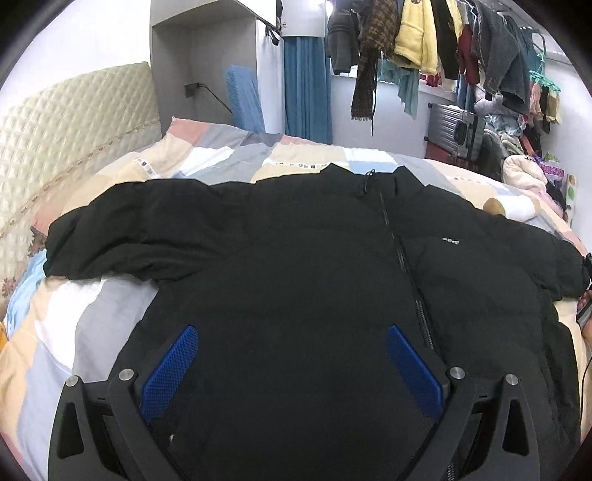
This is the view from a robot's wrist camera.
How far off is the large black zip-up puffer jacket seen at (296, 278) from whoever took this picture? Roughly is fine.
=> 24 cm
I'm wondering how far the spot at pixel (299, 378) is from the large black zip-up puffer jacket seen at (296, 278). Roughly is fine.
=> 11 cm
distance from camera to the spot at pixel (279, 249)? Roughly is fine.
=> 28 cm
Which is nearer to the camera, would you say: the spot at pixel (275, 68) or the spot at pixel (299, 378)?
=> the spot at pixel (299, 378)
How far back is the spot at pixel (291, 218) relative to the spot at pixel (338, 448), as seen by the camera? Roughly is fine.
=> 22 cm
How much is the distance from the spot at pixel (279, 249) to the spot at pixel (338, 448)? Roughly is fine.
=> 23 cm
